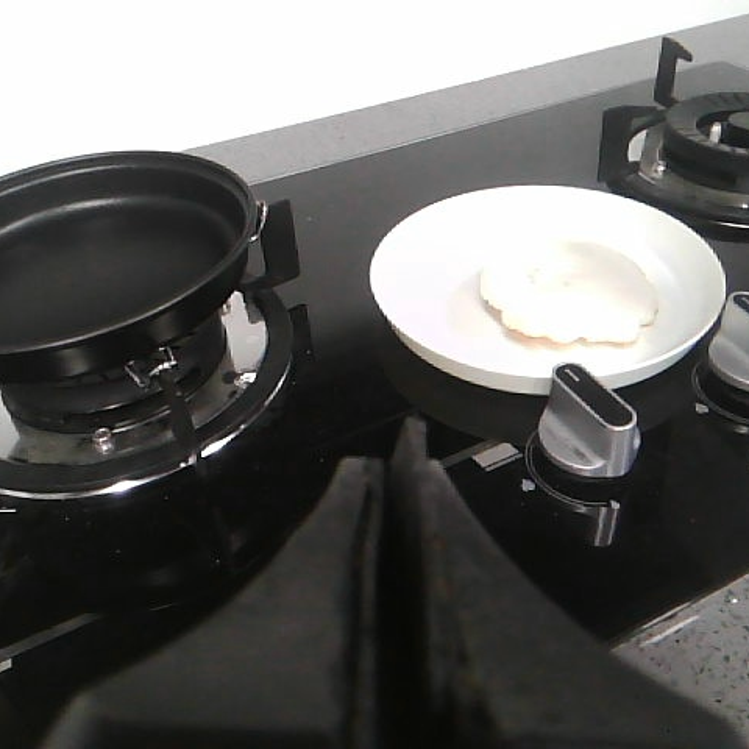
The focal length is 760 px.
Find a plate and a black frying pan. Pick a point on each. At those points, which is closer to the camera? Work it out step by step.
Plate: at (429, 261), depth ≈ 43.8 cm
Black frying pan: at (61, 269), depth ≈ 36.7 cm
Depths: 36.7 < 43.8
Closer to the camera: black frying pan
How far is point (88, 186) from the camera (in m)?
0.399
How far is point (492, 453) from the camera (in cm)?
33.6
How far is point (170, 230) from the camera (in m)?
0.385
